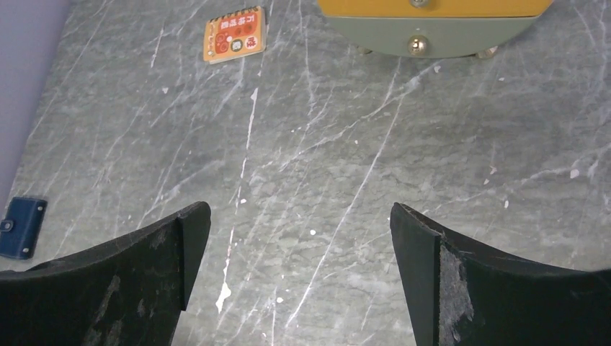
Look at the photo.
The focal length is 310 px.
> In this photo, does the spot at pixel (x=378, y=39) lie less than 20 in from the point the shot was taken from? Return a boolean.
True
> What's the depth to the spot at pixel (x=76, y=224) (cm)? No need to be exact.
Depth: 53 cm.
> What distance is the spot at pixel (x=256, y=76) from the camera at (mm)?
About 491 mm.
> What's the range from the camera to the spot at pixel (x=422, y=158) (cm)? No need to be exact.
About 39 cm from the camera.
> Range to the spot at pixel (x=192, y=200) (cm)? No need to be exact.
That's 47 cm.
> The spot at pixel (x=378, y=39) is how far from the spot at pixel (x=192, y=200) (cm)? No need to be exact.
I get 34 cm.
